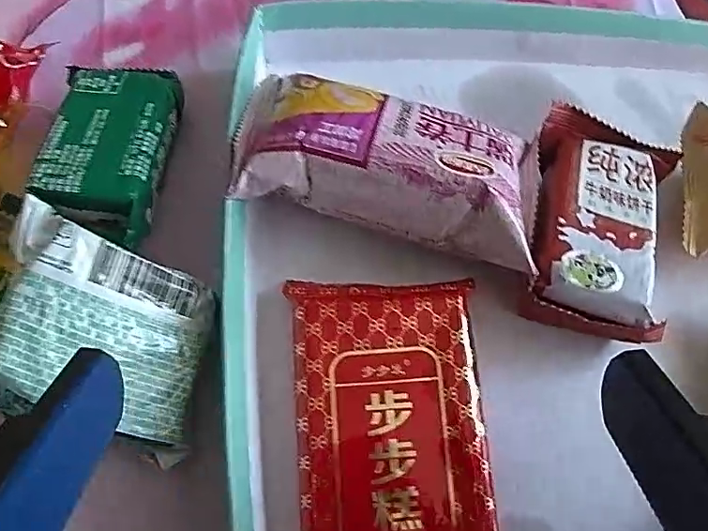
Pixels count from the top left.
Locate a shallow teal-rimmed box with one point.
(235, 261)
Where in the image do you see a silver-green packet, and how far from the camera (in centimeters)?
(97, 325), 13.7cm
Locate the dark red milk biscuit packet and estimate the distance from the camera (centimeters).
(595, 221), 17.2cm
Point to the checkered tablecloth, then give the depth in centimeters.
This photo doesn't show any checkered tablecloth.
